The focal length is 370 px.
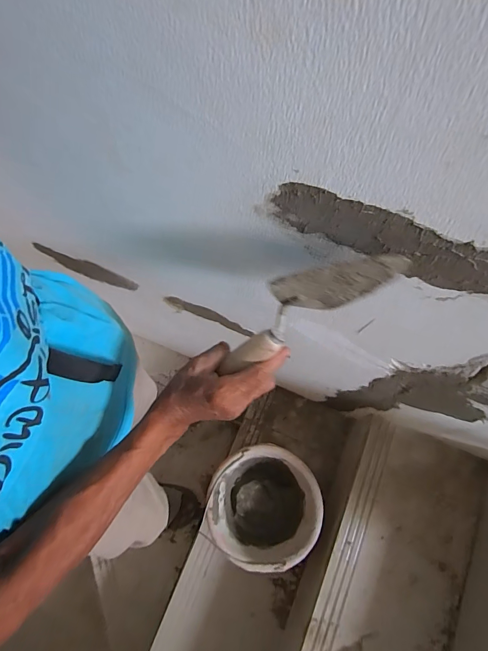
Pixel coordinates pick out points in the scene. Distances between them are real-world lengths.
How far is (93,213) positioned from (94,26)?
288 millimetres

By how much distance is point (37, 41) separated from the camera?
256 mm

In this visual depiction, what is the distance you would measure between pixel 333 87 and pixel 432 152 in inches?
2.67

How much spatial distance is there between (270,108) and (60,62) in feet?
0.53

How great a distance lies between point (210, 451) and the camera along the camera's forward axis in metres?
1.20

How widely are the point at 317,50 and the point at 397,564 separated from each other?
0.96m

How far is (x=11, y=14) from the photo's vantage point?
0.24m

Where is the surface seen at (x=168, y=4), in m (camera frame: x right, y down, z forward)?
(-0.040, -0.169, 0.194)

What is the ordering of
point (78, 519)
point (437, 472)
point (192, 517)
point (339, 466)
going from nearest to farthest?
1. point (78, 519)
2. point (437, 472)
3. point (339, 466)
4. point (192, 517)

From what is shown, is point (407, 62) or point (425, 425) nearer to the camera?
point (407, 62)

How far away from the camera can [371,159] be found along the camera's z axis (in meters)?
0.23

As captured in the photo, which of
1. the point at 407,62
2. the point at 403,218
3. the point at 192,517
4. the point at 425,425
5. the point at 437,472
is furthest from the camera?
the point at 192,517

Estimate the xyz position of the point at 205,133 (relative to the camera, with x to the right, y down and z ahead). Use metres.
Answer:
(-0.028, -0.140, 0.270)

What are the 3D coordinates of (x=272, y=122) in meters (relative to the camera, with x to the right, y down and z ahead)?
(0.018, -0.131, 0.239)

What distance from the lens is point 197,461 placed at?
117.6 cm

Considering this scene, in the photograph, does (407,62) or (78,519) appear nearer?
(407,62)

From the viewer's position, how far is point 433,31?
6.36 inches

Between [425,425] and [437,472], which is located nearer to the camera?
[425,425]

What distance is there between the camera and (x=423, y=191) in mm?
239

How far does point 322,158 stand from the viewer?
25.0 centimetres

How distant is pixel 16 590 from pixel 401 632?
78.8 cm

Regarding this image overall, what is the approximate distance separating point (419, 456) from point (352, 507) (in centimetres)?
19.5

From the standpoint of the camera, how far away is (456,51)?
16.5 cm
